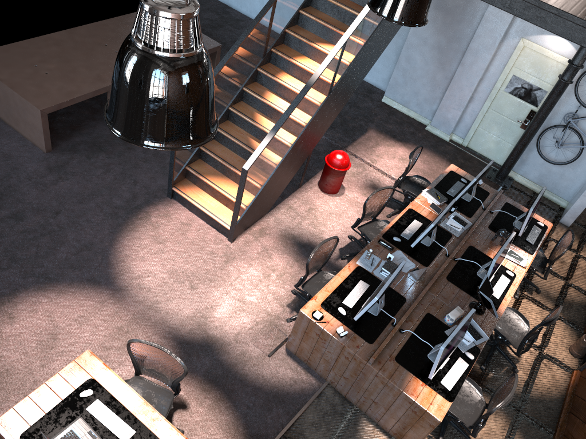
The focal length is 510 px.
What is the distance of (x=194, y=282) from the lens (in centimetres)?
622

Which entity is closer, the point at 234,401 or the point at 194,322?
the point at 234,401

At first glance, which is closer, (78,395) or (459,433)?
(78,395)

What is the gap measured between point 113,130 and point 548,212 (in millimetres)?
8884

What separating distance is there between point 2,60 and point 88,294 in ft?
13.1

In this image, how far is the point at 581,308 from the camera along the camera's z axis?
748 cm

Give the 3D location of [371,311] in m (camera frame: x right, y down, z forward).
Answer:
(0.85, 1.01, 5.55)

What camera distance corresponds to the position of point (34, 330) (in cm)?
532

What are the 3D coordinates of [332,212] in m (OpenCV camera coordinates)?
(0.61, -0.11, 7.73)

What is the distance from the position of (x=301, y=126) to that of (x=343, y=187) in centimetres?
187

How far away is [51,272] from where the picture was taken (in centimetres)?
586

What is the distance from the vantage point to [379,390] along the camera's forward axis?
5.17 meters

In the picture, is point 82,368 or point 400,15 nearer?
point 400,15

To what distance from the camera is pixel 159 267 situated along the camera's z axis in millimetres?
6255

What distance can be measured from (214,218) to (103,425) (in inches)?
126

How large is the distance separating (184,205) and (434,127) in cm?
548

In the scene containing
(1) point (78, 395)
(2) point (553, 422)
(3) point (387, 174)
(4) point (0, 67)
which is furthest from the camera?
(3) point (387, 174)

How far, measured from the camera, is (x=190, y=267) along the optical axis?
6375 millimetres

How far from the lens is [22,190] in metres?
6.63

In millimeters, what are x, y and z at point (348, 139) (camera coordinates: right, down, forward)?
(1017, -1466, 9252)

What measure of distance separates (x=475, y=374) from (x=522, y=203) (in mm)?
4047

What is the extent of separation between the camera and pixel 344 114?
984cm

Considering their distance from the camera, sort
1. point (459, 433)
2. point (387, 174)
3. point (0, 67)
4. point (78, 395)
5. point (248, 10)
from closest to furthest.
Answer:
point (78, 395), point (459, 433), point (0, 67), point (387, 174), point (248, 10)
